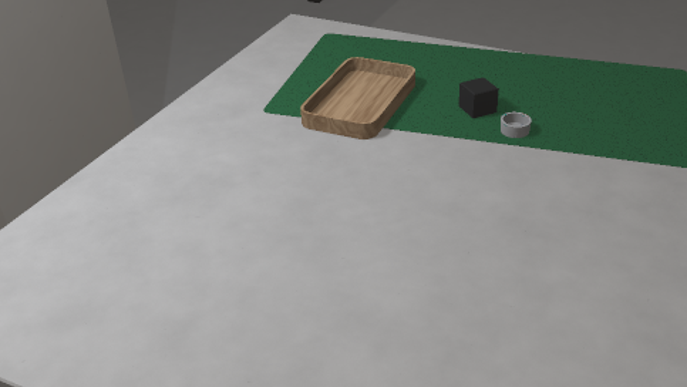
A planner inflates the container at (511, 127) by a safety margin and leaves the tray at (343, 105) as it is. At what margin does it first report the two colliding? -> 14.2 cm
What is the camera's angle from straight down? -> 55°
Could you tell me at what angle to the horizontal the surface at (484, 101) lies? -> 90°
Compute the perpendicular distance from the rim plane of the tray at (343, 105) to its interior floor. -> 2.0 cm
